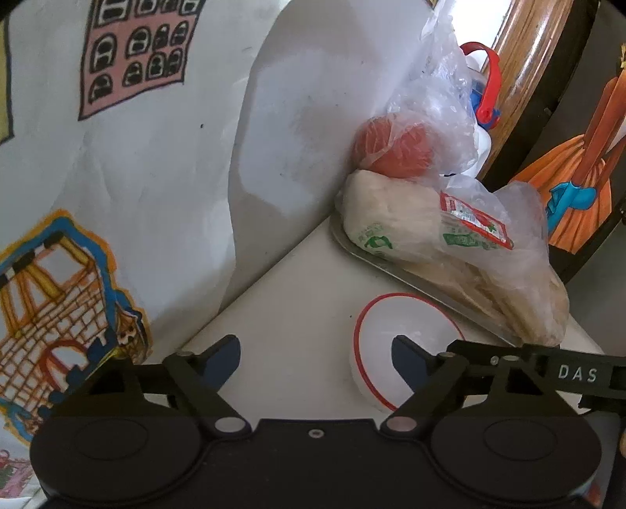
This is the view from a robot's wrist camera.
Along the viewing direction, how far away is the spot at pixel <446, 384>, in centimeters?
Approximately 7.6 centimeters.

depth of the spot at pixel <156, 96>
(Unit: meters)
That's 0.064 meters.

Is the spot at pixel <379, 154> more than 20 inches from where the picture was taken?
no

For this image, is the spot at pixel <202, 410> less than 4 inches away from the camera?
yes

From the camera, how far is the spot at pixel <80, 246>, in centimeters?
6.8 centimeters, roughly.

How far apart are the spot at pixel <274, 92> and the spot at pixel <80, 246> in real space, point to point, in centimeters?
About 9.9 centimeters.

